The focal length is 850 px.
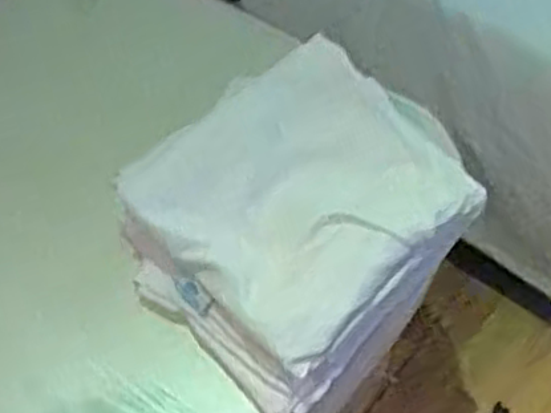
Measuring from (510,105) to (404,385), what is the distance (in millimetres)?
470

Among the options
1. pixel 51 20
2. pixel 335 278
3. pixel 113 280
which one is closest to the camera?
pixel 335 278

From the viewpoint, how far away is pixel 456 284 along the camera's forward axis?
139.7cm

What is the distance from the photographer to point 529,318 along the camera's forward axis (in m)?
1.361

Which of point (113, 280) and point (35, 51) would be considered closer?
point (35, 51)

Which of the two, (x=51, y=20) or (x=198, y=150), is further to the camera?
(x=51, y=20)

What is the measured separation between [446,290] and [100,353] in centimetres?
60.4

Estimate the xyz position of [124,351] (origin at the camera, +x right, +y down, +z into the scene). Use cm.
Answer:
(-18.6, 17.8, 103.8)

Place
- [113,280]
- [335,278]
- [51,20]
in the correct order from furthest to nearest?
[113,280] > [51,20] > [335,278]

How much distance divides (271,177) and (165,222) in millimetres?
98

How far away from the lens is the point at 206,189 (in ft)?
2.363

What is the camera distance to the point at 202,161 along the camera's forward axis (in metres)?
0.727

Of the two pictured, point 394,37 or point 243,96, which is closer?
point 243,96

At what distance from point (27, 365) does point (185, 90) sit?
391 mm

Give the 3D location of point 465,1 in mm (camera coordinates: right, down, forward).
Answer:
(277, -299, 1257)

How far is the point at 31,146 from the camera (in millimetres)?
939

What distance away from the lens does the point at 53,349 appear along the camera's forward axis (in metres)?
1.032

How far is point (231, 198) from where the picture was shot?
716 millimetres

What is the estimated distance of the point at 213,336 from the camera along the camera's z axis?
72.5cm

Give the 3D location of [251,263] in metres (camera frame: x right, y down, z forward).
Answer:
(-0.020, 0.047, 0.700)

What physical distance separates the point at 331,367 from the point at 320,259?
0.092 meters

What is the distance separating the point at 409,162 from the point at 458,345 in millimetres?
699

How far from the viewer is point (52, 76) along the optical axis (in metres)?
0.917
